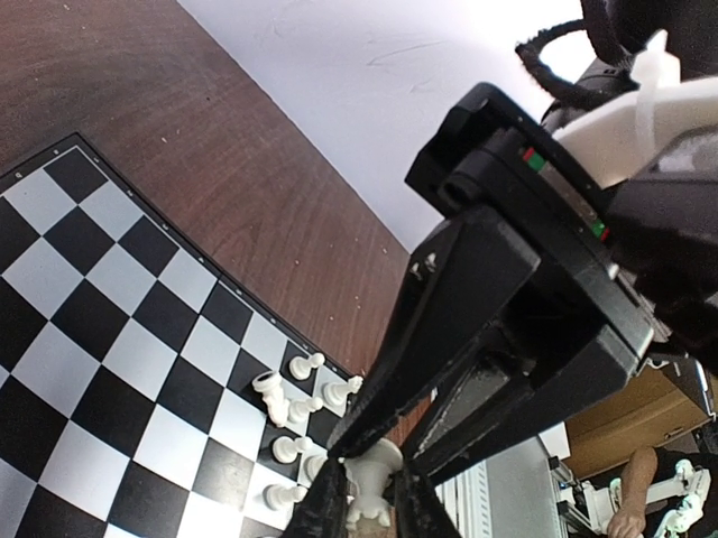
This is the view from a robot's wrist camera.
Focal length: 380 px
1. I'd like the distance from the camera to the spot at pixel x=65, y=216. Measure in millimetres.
Maybe 152mm.
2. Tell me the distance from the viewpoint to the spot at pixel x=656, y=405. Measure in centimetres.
Maybe 198.9cm.
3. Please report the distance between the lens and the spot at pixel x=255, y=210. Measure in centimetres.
Roughly 32.7cm.
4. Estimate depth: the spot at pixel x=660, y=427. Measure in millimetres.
Around 2014mm.
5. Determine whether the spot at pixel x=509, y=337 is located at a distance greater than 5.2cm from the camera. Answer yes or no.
yes
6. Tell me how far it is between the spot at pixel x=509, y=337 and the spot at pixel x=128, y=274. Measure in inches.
Straight line: 7.3in.
